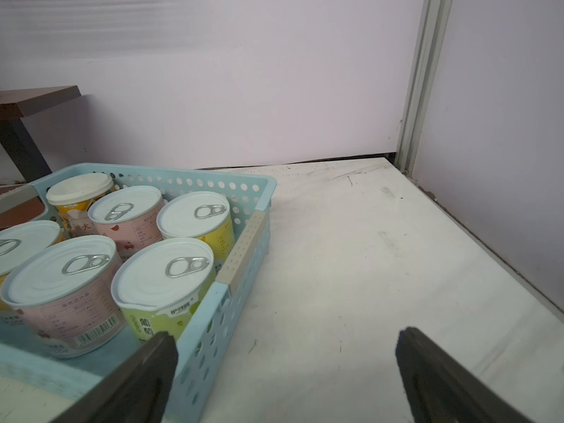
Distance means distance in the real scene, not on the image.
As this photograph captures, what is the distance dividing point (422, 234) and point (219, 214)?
0.262 metres

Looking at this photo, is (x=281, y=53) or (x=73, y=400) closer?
(x=73, y=400)

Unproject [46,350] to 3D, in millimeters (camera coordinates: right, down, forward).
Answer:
(-200, 111, 205)

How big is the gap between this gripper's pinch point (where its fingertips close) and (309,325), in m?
0.133

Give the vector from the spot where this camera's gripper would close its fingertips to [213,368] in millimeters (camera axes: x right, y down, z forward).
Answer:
(-52, 58, 80)

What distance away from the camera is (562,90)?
252 millimetres

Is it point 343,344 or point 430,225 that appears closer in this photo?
point 343,344

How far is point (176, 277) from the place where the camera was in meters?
0.190

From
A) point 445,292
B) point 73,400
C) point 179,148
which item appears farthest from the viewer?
point 179,148

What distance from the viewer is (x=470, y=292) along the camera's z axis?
0.787 ft

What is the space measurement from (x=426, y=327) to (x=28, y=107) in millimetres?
501

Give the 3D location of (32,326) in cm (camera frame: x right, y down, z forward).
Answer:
(-19.1, 8.3, 18.5)

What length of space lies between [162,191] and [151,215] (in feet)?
0.187

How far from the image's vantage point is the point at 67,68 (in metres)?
0.413

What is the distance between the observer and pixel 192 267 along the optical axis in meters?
0.199

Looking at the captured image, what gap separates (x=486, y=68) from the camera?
341 millimetres

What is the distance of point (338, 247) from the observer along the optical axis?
300 mm

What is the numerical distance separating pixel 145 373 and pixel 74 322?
0.160m

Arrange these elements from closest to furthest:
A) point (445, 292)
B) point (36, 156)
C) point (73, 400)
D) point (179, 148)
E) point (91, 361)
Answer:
point (73, 400) → point (91, 361) → point (445, 292) → point (36, 156) → point (179, 148)

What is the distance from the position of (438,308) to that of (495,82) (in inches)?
12.40

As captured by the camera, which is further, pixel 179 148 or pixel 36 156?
pixel 179 148

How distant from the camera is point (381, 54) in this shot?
1.474ft

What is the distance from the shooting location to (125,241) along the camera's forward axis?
0.879 ft

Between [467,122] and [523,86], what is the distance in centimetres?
8.8

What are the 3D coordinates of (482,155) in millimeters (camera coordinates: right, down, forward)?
(304, -79, 356)

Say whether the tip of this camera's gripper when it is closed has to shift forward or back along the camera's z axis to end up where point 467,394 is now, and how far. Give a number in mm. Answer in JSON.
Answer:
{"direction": "back", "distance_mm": 33}

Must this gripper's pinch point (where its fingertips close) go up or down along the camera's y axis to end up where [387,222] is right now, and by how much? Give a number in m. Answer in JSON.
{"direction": "up", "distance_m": 0.034}
